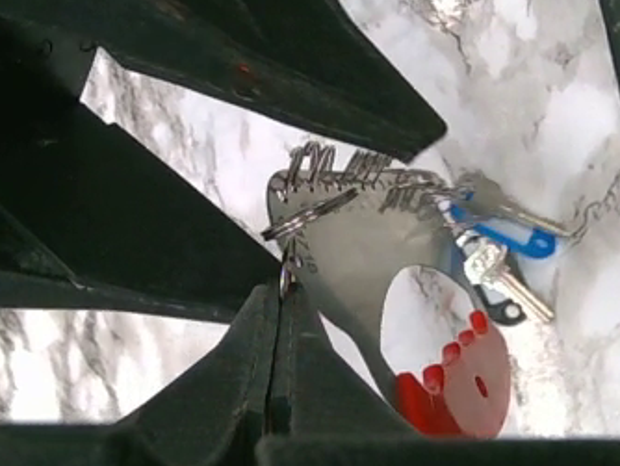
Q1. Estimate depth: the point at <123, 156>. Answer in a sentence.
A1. The camera is 17.4 centimetres from the point at <123, 156>.

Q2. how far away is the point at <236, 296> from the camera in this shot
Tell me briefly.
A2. 15.8 centimetres from the camera.

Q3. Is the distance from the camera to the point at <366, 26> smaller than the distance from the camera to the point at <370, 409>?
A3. no

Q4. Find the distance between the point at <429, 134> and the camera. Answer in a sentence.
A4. It's roughly 13.0 centimetres from the lens.

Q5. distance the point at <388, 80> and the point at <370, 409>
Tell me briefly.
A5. 6.4 centimetres or so.

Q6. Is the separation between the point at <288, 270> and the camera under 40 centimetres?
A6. yes

